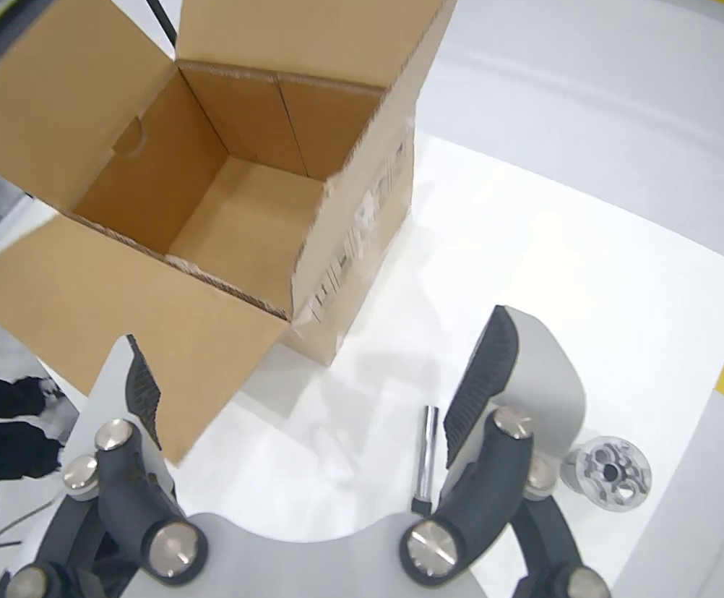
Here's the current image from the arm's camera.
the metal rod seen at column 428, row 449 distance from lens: 363 millimetres
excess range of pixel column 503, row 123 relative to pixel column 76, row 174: 937 millimetres
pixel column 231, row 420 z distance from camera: 392 millimetres
